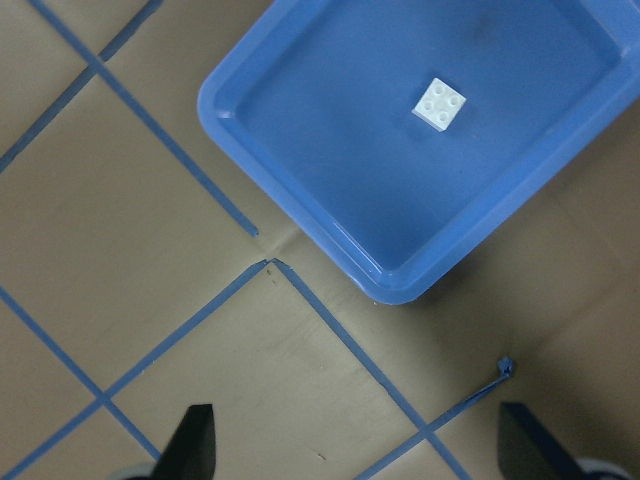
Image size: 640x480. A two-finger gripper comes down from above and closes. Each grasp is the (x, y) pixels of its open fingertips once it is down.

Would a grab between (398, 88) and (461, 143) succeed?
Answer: Yes

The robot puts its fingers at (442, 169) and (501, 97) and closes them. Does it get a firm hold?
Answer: No

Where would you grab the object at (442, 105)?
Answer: [[412, 89], [461, 124]]

